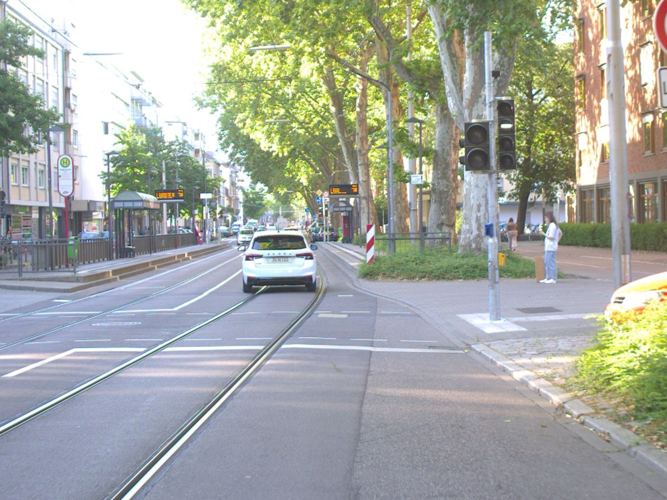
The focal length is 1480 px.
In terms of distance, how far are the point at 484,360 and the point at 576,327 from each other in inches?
159

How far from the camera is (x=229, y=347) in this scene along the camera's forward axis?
60.9 ft

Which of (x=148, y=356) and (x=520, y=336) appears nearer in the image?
(x=148, y=356)

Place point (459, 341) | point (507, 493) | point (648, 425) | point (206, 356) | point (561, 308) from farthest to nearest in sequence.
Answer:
point (561, 308)
point (459, 341)
point (206, 356)
point (648, 425)
point (507, 493)

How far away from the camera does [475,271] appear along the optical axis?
3632 cm

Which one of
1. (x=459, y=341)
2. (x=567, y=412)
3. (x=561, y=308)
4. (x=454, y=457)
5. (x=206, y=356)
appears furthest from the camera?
(x=561, y=308)

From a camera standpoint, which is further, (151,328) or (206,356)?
(151,328)

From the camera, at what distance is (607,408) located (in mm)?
12199

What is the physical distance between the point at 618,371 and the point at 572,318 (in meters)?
10.4

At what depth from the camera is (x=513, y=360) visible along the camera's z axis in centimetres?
1701

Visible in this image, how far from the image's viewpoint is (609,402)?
12541mm

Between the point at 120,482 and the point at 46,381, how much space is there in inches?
242

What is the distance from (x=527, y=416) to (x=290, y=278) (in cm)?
2138

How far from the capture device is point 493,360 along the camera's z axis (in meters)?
17.5

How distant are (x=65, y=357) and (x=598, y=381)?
7.17 m

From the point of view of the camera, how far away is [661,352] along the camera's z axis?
11.9 metres

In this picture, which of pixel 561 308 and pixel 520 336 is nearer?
pixel 520 336

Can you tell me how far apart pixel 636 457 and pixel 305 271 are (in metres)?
23.3

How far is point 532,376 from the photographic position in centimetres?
1523

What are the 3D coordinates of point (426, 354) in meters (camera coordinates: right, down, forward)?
(1.13, 1.26, 18.06)

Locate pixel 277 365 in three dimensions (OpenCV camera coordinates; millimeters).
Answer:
(-615, 1246, 16181)

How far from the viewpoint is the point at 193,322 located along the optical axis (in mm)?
23487

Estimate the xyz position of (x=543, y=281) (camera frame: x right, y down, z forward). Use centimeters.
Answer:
(490, 74, 3472)
